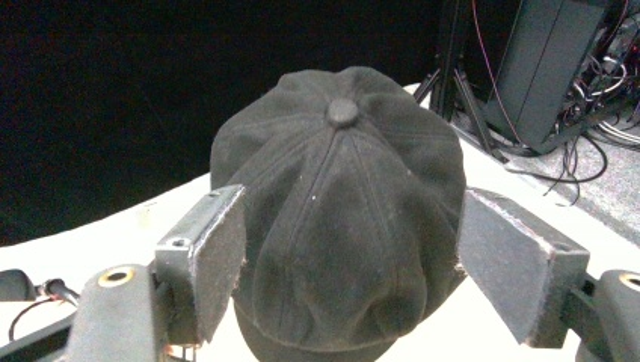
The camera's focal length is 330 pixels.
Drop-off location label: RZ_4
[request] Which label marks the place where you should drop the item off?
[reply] It's RZ_4.
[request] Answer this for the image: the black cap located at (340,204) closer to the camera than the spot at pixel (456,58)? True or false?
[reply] true
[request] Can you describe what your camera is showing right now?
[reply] A dark cap with a button on top sits on a white surface between two gray gripper fingers, with a black backdrop behind it and cables and dark equipment on the floor at the upper right.
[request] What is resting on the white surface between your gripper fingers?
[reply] A dark cap is resting on the white surface between my gripper fingers.
